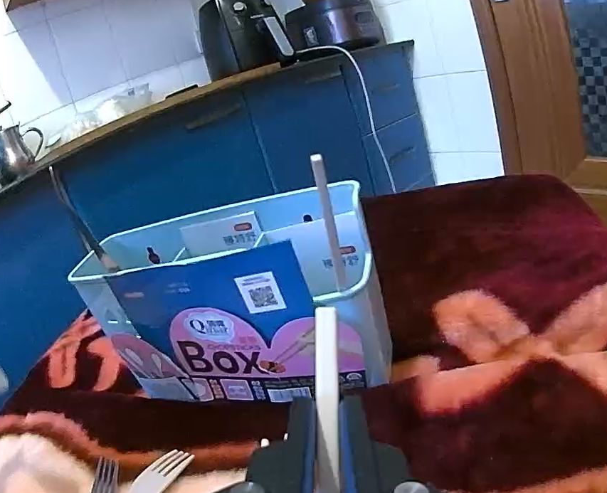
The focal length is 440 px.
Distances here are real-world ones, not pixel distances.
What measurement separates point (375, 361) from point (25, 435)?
30.4cm

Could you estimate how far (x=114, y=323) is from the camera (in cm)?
26.7

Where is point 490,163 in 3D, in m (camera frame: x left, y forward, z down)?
(-0.669, 1.462, -0.313)

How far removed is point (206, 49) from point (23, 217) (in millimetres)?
854

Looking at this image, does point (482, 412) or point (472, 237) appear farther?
point (472, 237)

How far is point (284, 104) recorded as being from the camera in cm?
107.5

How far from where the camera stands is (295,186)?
113.1cm

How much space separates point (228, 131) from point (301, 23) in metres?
0.68

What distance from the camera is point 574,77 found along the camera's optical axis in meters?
1.10

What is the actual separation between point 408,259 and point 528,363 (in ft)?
0.56

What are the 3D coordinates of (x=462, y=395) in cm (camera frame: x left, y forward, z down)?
(-8.5, 21.1, 7.7)

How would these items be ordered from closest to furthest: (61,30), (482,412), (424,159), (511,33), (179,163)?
(482,412)
(179,163)
(61,30)
(511,33)
(424,159)

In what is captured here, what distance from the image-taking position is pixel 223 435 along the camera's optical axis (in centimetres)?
24.2

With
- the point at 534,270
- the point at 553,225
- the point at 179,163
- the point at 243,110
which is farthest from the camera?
the point at 243,110

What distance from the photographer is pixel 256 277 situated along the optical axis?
0.21 metres

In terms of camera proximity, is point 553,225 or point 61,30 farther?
point 61,30

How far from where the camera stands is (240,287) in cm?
21.9

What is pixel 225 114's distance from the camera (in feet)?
3.13

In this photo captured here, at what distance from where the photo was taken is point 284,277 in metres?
0.21

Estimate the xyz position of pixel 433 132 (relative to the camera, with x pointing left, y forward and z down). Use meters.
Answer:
(-0.480, 1.559, -0.437)

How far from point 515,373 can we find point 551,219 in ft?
0.69

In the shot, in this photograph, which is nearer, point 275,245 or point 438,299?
point 275,245

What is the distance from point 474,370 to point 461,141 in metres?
1.44
